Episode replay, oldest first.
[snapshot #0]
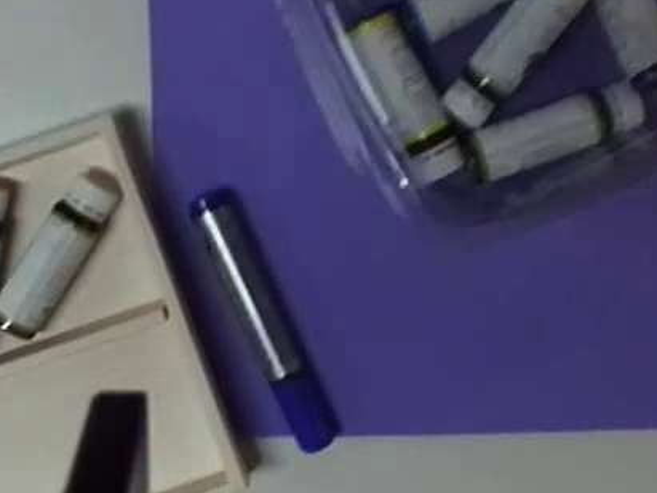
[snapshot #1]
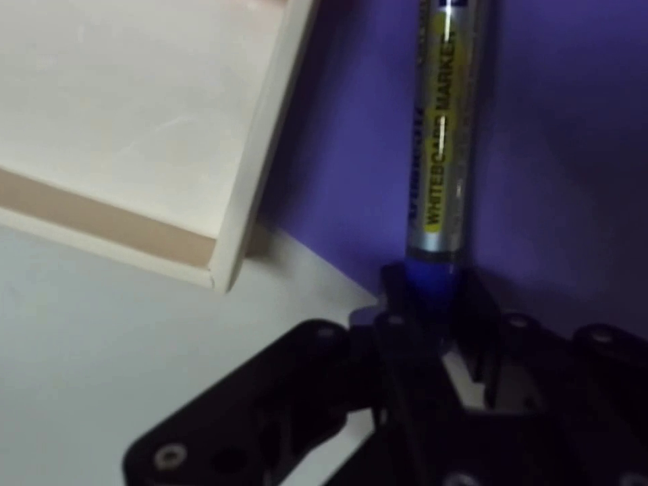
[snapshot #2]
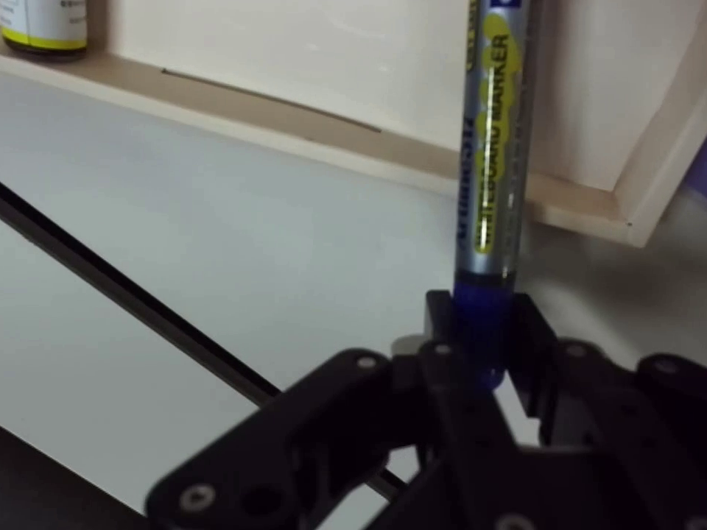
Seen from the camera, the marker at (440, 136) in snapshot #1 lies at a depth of 139 millimeters.
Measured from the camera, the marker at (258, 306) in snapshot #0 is 526 millimeters away.
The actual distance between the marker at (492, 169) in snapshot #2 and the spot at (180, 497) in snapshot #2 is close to 104 millimeters.
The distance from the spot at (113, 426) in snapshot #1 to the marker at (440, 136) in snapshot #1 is 178 millimeters.
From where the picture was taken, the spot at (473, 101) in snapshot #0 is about 515 millimeters away.
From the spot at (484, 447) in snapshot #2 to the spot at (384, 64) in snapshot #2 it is 129 millimeters.
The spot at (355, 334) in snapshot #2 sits 242 millimeters from the camera.
